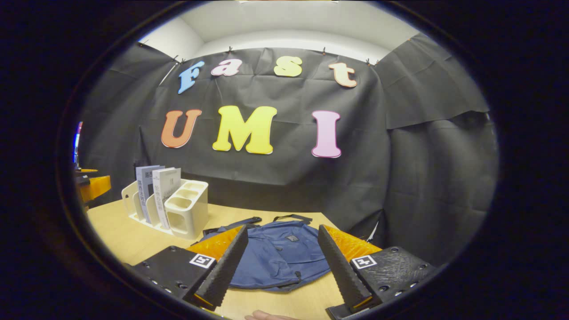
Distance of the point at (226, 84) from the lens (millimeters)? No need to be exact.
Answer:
About 746 millimetres
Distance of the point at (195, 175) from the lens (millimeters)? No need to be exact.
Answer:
About 750 millimetres
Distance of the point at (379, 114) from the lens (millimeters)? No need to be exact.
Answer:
About 700 millimetres
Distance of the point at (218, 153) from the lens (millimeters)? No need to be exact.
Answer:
About 757 millimetres
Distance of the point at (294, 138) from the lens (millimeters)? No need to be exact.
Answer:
About 757 millimetres
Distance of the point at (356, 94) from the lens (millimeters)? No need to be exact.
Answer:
About 708 millimetres
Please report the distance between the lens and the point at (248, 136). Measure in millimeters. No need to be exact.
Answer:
About 761 millimetres
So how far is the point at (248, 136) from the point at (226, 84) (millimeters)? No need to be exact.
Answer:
About 474 millimetres
